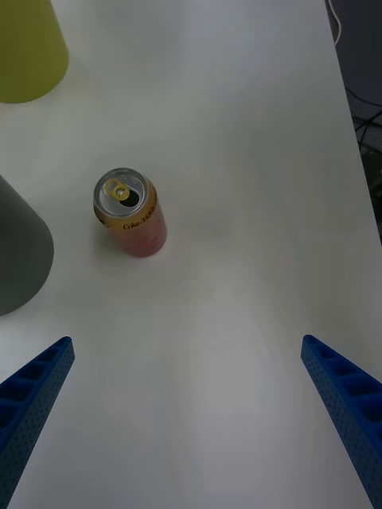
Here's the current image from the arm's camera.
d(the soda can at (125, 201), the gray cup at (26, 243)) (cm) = 13.6
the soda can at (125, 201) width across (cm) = 6.0
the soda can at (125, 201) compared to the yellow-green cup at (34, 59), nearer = soda can
